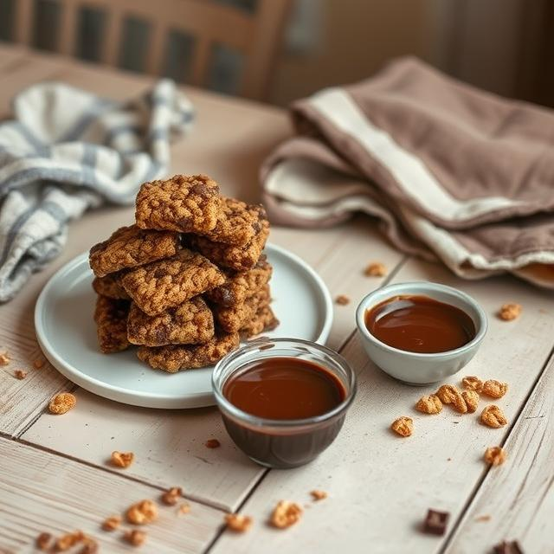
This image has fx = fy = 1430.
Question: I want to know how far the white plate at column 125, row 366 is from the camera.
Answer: 96.0cm

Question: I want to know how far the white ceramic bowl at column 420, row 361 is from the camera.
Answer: 93.2cm

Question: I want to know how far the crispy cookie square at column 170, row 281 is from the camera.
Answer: 92.7cm

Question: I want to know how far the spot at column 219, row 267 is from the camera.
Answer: 95.3cm

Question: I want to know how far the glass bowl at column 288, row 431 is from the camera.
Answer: 85.9cm

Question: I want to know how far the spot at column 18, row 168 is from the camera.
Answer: 112.4cm

